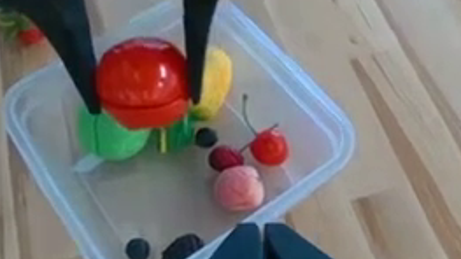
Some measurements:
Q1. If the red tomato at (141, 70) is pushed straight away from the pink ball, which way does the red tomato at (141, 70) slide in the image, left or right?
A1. left

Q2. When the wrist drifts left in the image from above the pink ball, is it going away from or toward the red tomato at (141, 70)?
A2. toward

